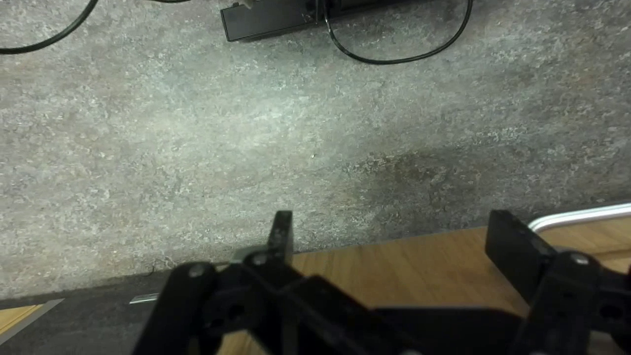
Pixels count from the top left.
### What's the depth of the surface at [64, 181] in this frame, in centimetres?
105.5 cm

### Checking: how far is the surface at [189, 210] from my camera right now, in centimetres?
104.2 cm

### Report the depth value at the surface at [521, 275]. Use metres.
0.131 m

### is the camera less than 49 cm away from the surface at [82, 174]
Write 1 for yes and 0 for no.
0

